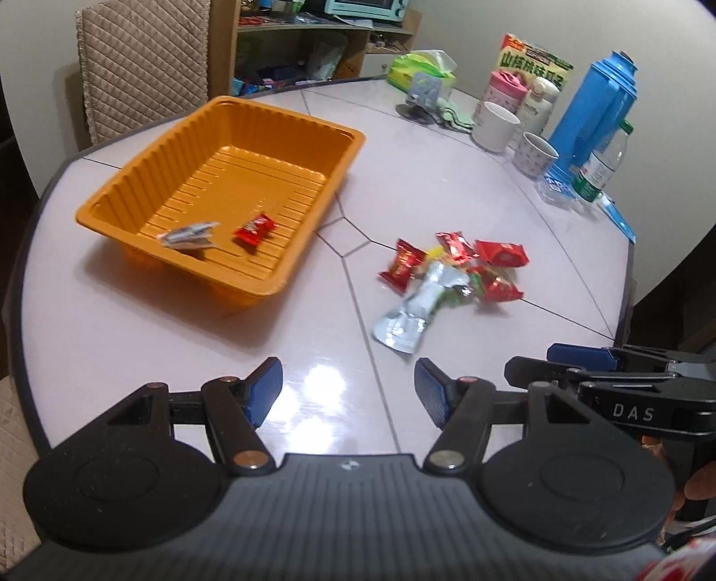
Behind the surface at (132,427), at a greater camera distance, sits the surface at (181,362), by 186 millimetres.
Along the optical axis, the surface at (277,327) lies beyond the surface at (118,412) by 219 millimetres.
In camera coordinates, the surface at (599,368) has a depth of 187 millimetres.
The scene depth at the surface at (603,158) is 472 millimetres.
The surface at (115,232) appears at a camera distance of 225 millimetres.
